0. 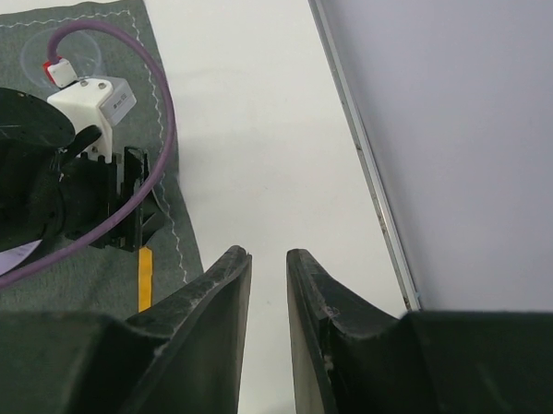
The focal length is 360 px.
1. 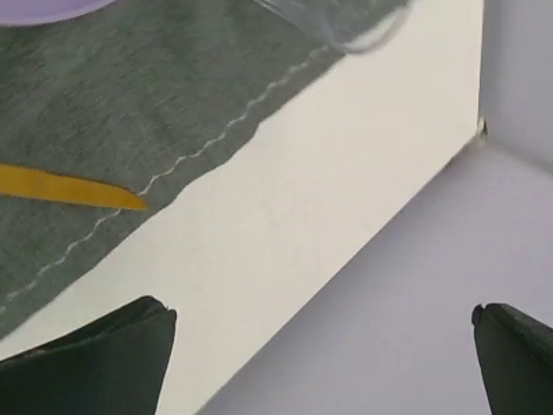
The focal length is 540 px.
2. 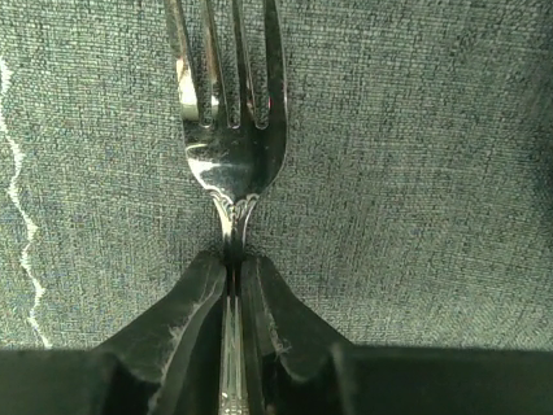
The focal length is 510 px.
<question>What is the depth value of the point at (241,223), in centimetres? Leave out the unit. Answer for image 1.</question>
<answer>45.4</answer>
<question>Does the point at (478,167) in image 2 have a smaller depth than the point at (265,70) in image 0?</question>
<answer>yes</answer>
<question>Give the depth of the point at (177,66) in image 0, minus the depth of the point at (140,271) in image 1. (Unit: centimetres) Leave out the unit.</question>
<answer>11.6</answer>
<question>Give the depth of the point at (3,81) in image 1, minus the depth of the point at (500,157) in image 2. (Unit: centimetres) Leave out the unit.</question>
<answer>14.7</answer>
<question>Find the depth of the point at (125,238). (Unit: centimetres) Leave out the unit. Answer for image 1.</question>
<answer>38.1</answer>
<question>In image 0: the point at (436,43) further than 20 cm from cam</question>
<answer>yes</answer>
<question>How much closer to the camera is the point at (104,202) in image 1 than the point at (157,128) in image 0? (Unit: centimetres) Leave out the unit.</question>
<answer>13.6</answer>
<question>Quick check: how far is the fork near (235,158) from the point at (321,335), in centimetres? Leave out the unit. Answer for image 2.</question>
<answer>5.5</answer>
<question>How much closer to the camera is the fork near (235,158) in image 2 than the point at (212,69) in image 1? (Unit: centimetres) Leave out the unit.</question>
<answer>23.8</answer>
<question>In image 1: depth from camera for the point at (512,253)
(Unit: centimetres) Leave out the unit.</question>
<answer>59.4</answer>
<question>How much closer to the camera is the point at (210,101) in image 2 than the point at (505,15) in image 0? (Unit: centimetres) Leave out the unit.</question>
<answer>18.8</answer>
